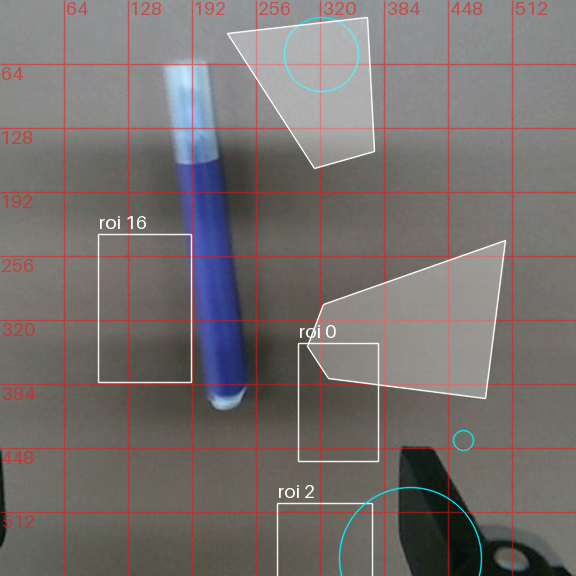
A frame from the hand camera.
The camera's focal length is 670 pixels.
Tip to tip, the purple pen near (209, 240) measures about 13.0 centimetres.
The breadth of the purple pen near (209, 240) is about 1.6 centimetres.
